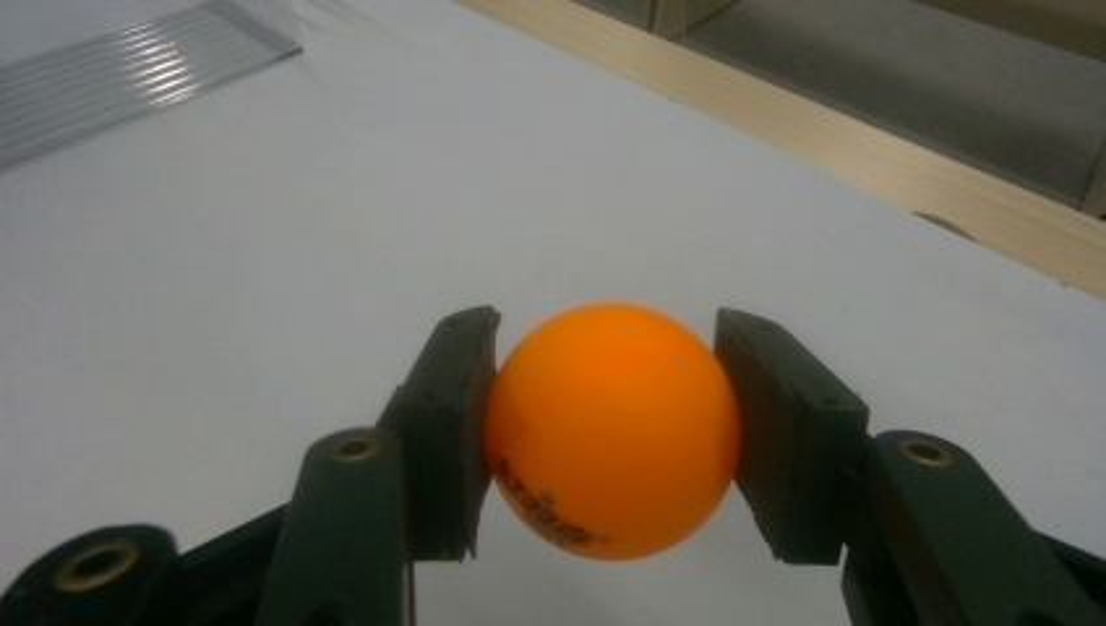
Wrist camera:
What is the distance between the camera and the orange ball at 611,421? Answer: Approx. 7.2 centimetres.
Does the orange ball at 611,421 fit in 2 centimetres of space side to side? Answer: No.
